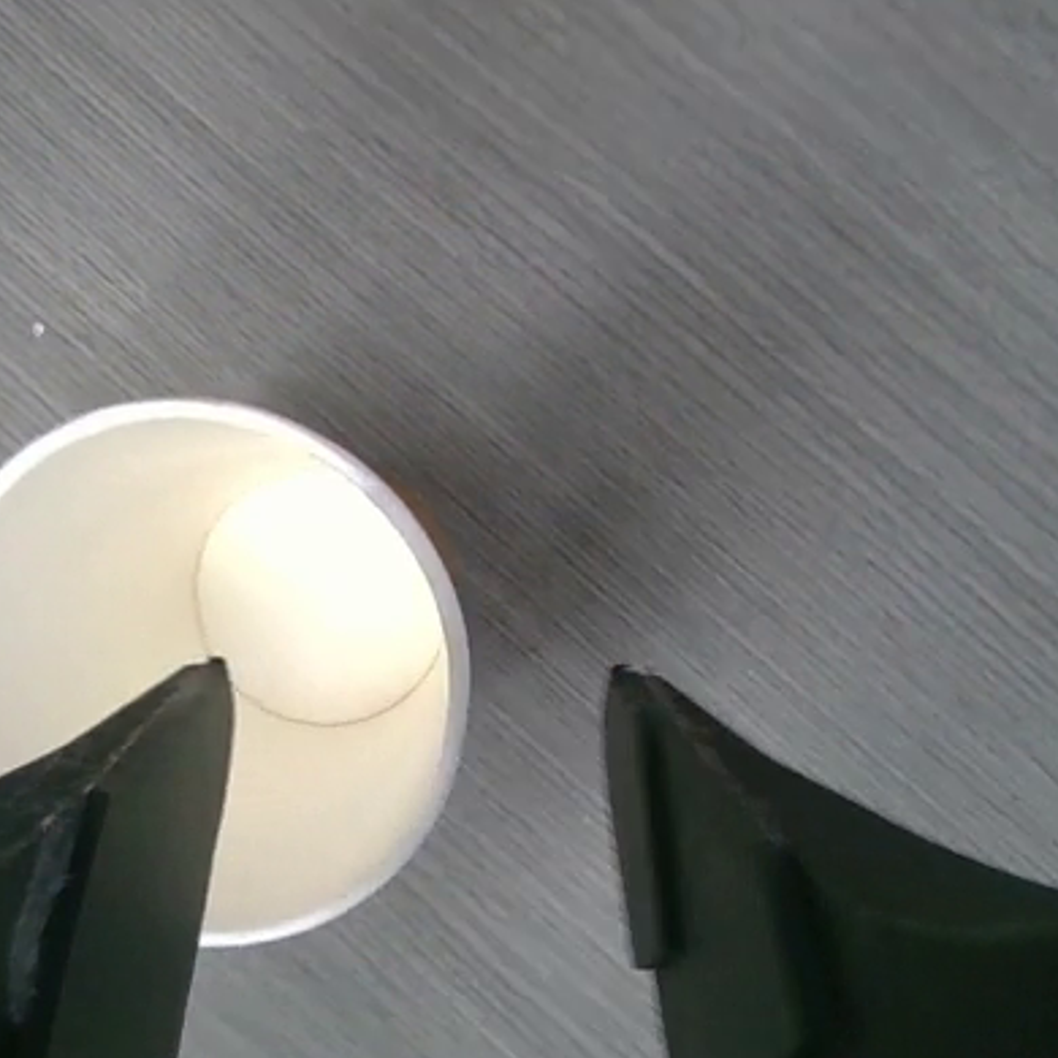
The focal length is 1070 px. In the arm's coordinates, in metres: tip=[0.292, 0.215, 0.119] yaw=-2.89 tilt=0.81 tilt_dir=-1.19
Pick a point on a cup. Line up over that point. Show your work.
Cup: pixel (153, 538)
Spot straight below the gripper: (430, 684)
Gap right in the picture: about -0.068 m
Gap up in the picture: about 0.018 m
Picture right, in the arm's axes = (cos(yaw), sin(yaw)) = (cos(-2.89), sin(-2.89)) = (-0.969, -0.249)
Picture up, in the arm's axes = (-sin(yaw), cos(yaw)) = (0.249, -0.969)
Move = gap right * picture right + gap up * picture up = -0.068 * (-0.969, -0.249) + 0.018 * (0.249, -0.969) = (0.070, -0.001) m
Goal = tip + move = (0.292, 0.215) + (0.070, -0.001) = (0.362, 0.214) m
Length of the move = sqrt(0.070^2 + (-0.001)^2) = 0.070 m
Lined up already (within 0.02 m)? 0.070 >= 0.02, so no
